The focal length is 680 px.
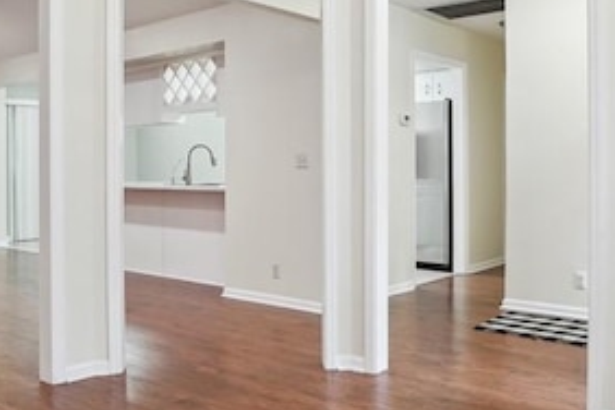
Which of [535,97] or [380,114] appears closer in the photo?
[380,114]

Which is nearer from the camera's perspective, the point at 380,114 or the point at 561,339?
the point at 380,114

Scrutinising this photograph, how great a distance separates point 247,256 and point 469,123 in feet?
9.32

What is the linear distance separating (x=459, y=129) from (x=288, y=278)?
2.66m

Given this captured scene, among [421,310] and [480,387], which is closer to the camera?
[480,387]

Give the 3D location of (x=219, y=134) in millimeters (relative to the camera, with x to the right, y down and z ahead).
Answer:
(-932, -760, 7114)

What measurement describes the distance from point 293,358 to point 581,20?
126 inches

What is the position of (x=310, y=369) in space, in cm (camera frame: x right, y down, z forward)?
(2, 91, 395)

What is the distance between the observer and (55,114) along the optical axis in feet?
11.7

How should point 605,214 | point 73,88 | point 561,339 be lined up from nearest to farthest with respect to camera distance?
point 605,214 → point 73,88 → point 561,339

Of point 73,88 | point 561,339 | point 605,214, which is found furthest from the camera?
point 561,339

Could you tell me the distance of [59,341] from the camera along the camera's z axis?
3.69 meters

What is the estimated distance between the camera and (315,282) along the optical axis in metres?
5.43

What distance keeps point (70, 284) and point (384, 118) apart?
195 cm

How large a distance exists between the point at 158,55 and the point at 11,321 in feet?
9.28

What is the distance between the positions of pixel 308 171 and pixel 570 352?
7.39 ft

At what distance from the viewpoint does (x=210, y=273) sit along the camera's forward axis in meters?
6.51

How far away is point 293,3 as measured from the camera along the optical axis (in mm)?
4884

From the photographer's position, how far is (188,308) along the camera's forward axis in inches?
217

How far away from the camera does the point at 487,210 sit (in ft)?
24.5

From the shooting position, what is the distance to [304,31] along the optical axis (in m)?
5.38

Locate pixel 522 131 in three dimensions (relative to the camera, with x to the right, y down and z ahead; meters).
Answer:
(1.70, -0.59, 5.40)

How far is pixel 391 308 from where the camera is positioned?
219 inches
